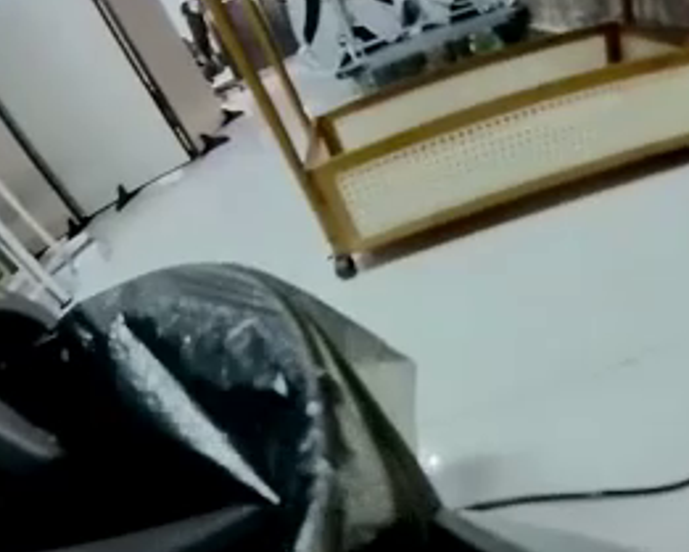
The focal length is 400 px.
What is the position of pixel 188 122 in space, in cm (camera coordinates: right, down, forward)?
(-80.1, -80.2, 195.2)

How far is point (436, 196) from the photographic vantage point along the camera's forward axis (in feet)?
1.816

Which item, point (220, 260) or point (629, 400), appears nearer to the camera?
point (629, 400)

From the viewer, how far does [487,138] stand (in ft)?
1.661

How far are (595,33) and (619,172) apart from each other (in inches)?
12.58

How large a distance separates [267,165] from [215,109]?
1342 millimetres

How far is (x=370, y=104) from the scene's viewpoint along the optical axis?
2.432ft

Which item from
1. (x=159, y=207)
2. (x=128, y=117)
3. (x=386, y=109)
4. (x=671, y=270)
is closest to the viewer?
(x=671, y=270)

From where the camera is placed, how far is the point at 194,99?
2109 millimetres

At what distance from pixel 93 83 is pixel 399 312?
2007 mm

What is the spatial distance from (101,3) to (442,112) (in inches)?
67.91

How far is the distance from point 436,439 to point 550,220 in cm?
37.5

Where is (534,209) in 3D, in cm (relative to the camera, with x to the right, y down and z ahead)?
(29.3, -10.7, 58.2)

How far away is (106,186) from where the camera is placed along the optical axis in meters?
2.034

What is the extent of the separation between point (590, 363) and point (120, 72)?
2.130 meters

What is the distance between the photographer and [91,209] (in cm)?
212.1

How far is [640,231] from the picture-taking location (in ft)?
1.512

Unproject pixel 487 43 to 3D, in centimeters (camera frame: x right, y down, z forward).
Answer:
(49.4, -83.2, 127.8)

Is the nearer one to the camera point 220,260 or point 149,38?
point 220,260

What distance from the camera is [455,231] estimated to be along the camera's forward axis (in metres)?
0.619

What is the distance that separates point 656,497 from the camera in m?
0.237

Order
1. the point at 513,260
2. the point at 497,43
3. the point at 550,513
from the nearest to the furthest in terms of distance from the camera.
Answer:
the point at 550,513
the point at 513,260
the point at 497,43

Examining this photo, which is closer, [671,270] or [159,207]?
[671,270]
